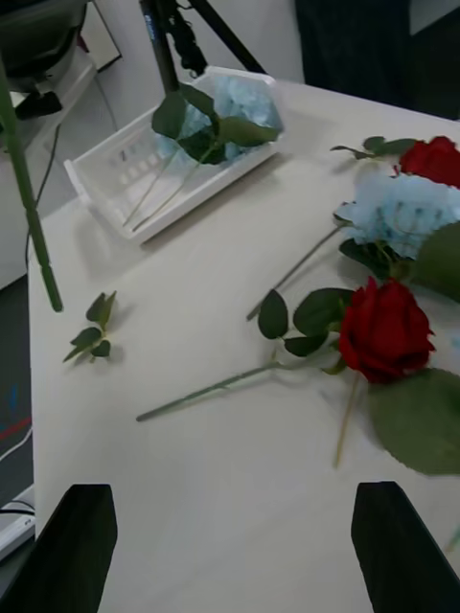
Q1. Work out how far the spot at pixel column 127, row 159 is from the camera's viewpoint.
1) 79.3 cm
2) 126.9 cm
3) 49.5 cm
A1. 1) 79.3 cm

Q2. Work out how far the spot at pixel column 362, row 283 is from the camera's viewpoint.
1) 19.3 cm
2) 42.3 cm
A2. 2) 42.3 cm

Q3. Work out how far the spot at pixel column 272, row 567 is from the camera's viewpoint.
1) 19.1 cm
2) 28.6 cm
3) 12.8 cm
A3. 2) 28.6 cm

